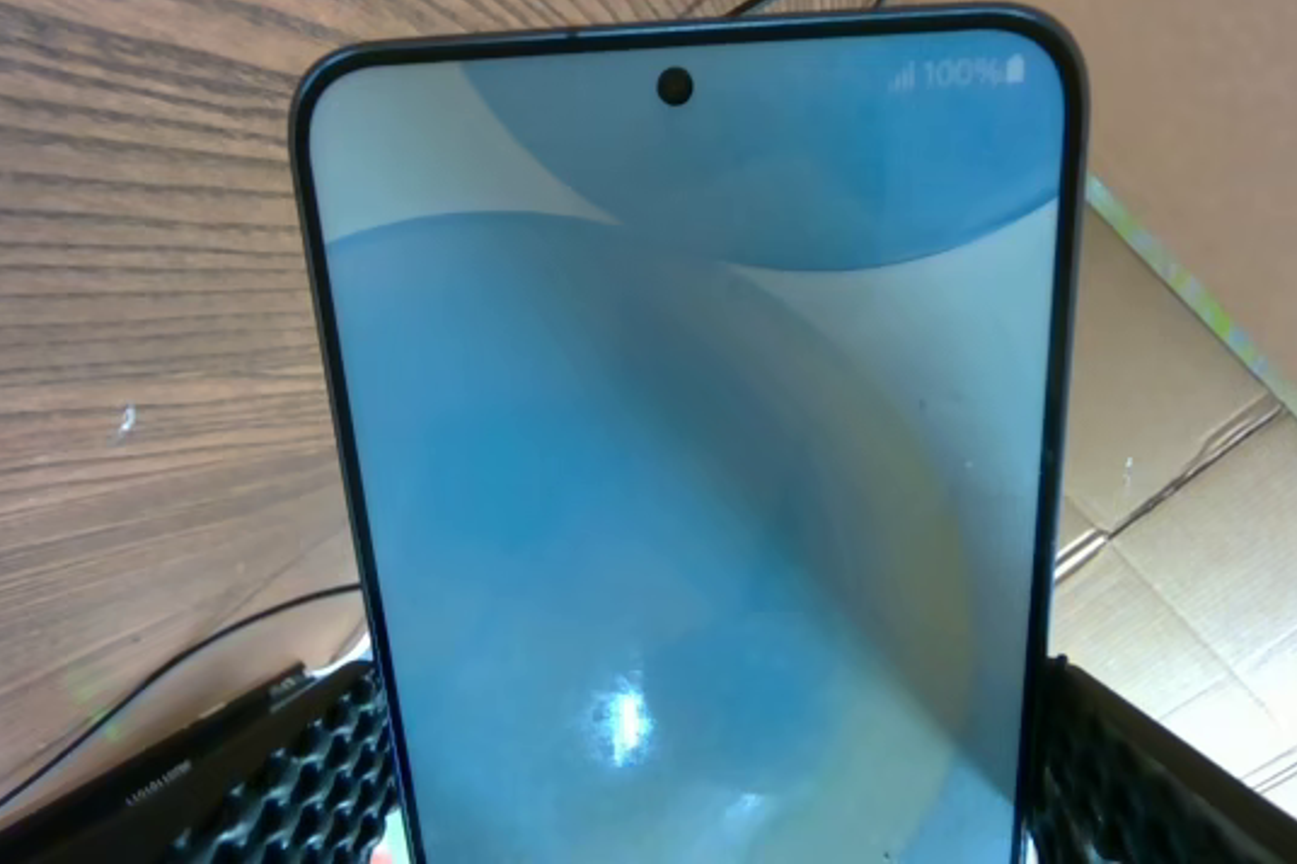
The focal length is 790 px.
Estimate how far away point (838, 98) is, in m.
0.07
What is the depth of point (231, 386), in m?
0.24
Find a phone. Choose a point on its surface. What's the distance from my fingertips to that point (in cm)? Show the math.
Where the fingertips would meet: at (681, 708), depth ≈ 9.5 cm
Phone: at (690, 243), depth ≈ 7.1 cm
Forward = object depth − fingertip depth = 7.1 − 9.5 = -2.4 cm
Right of the fingertips ≈ 0.1 cm
Down from the fingertips ≈ -5.1 cm
Distance = √(forward² + right² + down²) = √((-2.4)² + 0.1² + (-5.1)²) = 5.6 cm
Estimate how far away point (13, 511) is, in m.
0.21
